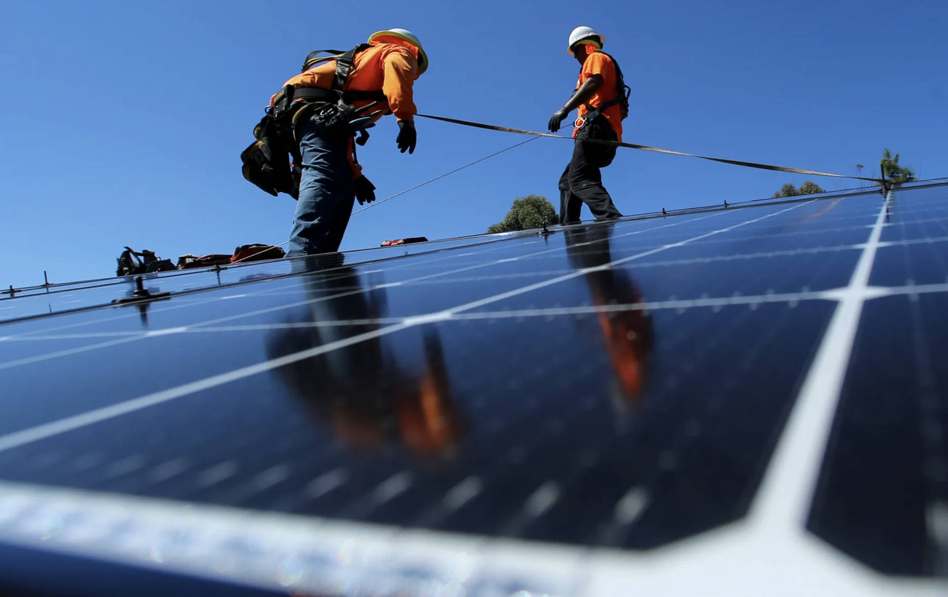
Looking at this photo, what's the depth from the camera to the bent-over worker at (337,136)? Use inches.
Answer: Roughly 149.6 in.
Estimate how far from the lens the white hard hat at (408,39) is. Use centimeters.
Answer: Looks like 391.2 cm.
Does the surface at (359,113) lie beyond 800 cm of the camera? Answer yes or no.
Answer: No.
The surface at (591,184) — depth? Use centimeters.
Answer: Estimated at 391.4 cm.
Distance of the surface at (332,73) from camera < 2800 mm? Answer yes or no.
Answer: No.
